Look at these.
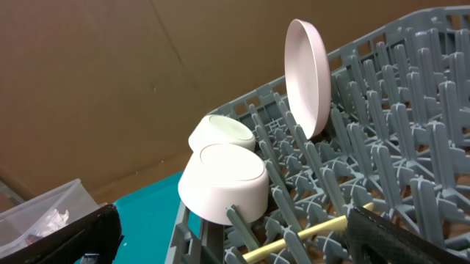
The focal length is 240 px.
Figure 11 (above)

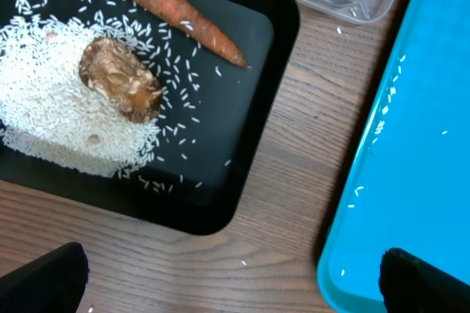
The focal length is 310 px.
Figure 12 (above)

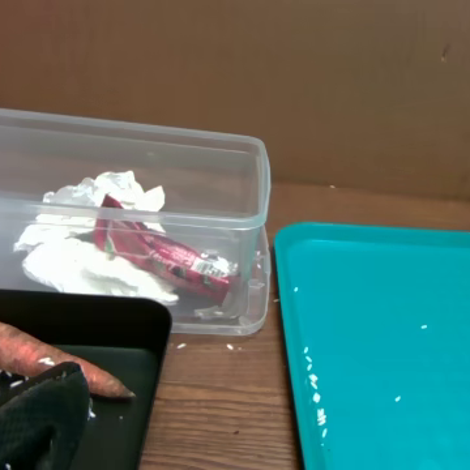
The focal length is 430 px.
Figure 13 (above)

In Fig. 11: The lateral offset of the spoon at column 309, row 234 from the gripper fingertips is 0.078 metres to the right.
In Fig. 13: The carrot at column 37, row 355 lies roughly 0.240 metres from the fingertips.
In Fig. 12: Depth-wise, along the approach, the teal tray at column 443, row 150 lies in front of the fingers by 0.177 metres.
